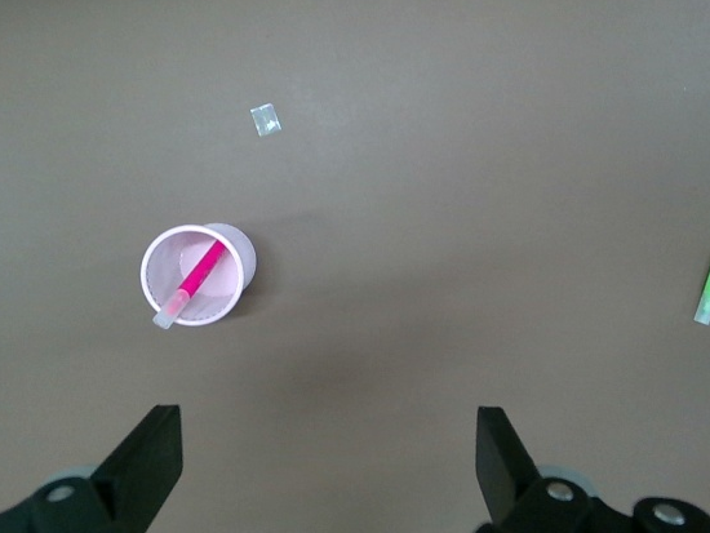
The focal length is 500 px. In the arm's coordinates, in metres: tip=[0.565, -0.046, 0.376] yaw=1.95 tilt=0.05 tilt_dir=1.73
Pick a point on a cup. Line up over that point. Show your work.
Cup: at (173, 254)
Spot straight below the gripper: (335, 251)
Gap right in the picture ~ -0.160 m
Gap up in the picture ~ 0.008 m
Picture right, in the arm's axes = (cos(yaw), sin(yaw)) = (cos(1.95), sin(1.95)) = (-0.370, 0.929)
Picture up, in the arm's axes = (-sin(yaw), cos(yaw)) = (-0.929, -0.370)
Move = gap right * picture right + gap up * picture up = -0.160 * (-0.370, 0.929) + 0.008 * (-0.929, -0.370) = (0.052, -0.152) m
Target = tip + move = (0.565, -0.046) + (0.052, -0.152) = (0.617, -0.198) m
Distance to move = sqrt(0.052**2 + (-0.152)**2) = 0.161 m
Lined up to begin with (within 0.02 m)? 0.161 >= 0.02, so no
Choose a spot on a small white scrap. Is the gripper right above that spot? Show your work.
Small white scrap: at (265, 119)
Spot straight below the gripper: (335, 251)
Gap right in the picture ~ -0.070 m
Gap up in the picture ~ 0.142 m
Picture right, in the arm's axes = (cos(yaw), sin(yaw)) = (cos(1.95), sin(1.95)) = (-0.370, 0.929)
Picture up, in the arm's axes = (-sin(yaw), cos(yaw)) = (-0.929, -0.370)
Move = gap right * picture right + gap up * picture up = -0.070 * (-0.370, 0.929) + 0.142 * (-0.929, -0.370) = (-0.106, -0.118) m
Target = tip + move = (0.565, -0.046) + (-0.106, -0.118) = (0.459, -0.164) m
Distance to move = sqrt((-0.106)**2 + (-0.118)**2) = 0.159 m
Lined up (within 0.02 m)? 0.159 >= 0.02, so no
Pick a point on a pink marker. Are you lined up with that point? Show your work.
Pink marker: at (171, 310)
Spot straight below the gripper: (335, 251)
Gap right in the picture ~ -0.144 m
Gap up in the picture ~ -0.032 m
Picture right, in the arm's axes = (cos(yaw), sin(yaw)) = (cos(1.95), sin(1.95)) = (-0.370, 0.929)
Picture up, in the arm's axes = (-sin(yaw), cos(yaw)) = (-0.929, -0.370)
Move = gap right * picture right + gap up * picture up = -0.144 * (-0.370, 0.929) + (-0.032) * (-0.929, -0.370) = (0.083, -0.122) m
Target = tip + move = (0.565, -0.046) + (0.083, -0.122) = (0.648, -0.168) m
Distance to move = sqrt(0.083**2 + (-0.122)**2) = 0.148 m
Lined up (within 0.02 m)? 0.148 >= 0.02, so no
